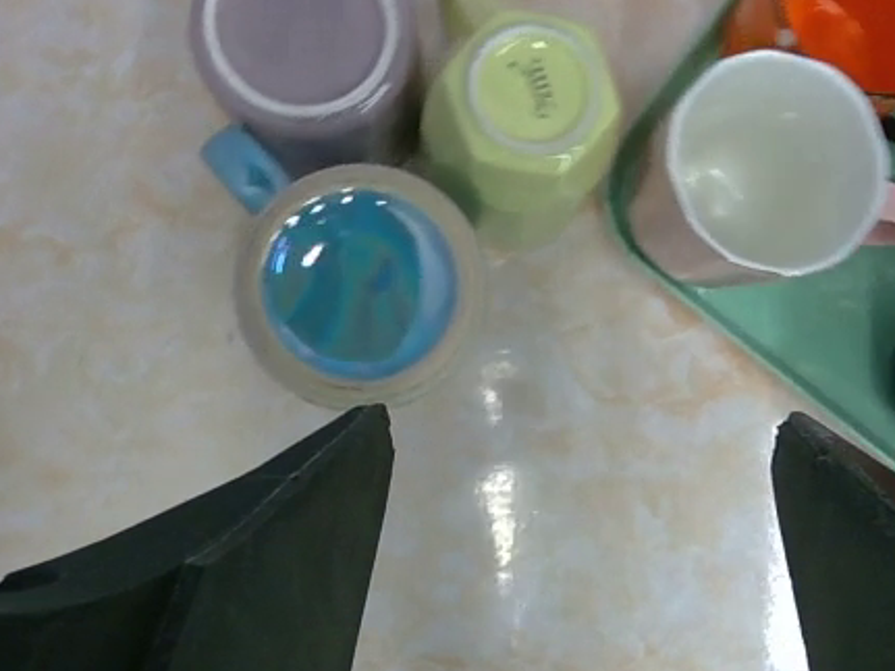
To avoid the green mug at column 522, row 115, the gripper should sidestep right.
For horizontal centring in the image, the mauve mug at column 304, row 38 has to move to the right.
